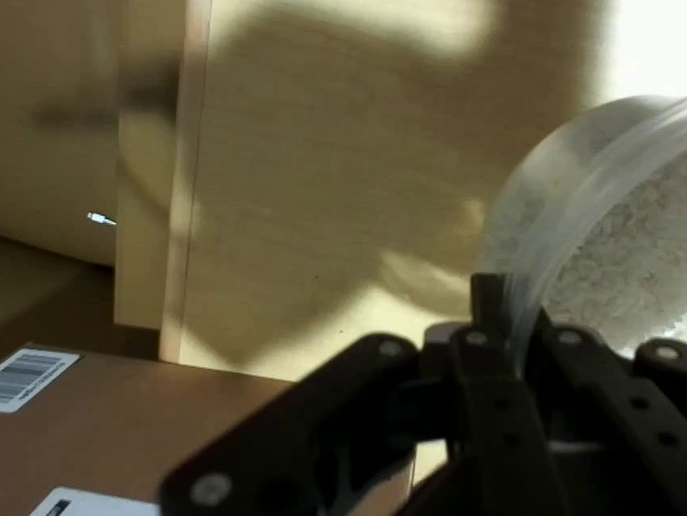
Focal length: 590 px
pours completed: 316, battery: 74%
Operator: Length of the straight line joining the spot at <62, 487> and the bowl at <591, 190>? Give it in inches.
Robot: 13.6 in.
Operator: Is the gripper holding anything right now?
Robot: Yes, it is gripping the rim of a clear container with white, rice-like grains in it.
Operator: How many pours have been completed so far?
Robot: 316 pours
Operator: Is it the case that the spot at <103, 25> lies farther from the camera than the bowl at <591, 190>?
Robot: Yes.
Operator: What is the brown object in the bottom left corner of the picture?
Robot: It looks like a cardboard box with white labels on it.
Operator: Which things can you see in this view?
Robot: I can see a black gripper, a clear container of white rice-like grains, a pale wooden surface, a brown cardboard box with white labels, and a small white and silver cable tip.
